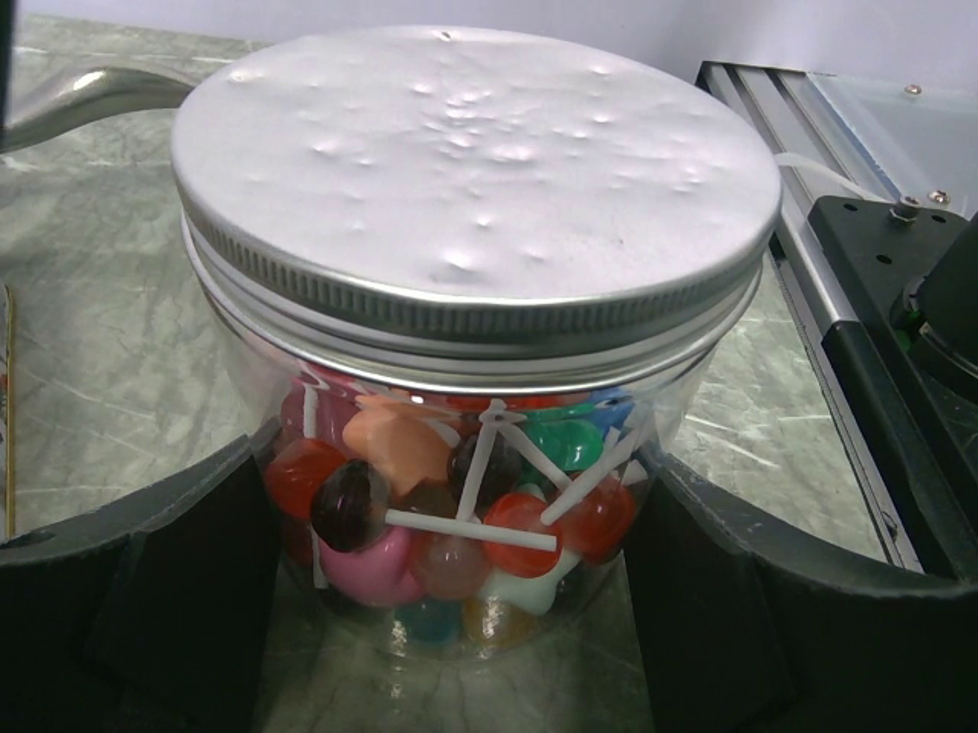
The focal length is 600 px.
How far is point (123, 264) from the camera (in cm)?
21.3
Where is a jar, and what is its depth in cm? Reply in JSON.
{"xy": [477, 245], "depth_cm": 6.2}
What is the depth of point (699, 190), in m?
0.074
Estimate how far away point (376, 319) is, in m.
0.059
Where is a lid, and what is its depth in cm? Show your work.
Position in the image: (463, 197)
Opposite edges: (184, 206), (777, 206)
Apparent size = 777 − 184 = 593 px
Actual size ≈ 7.0 cm
Distance from the camera = focal length × actual size / apparent size = 600 × 7.0 / 593 = 7.1 cm
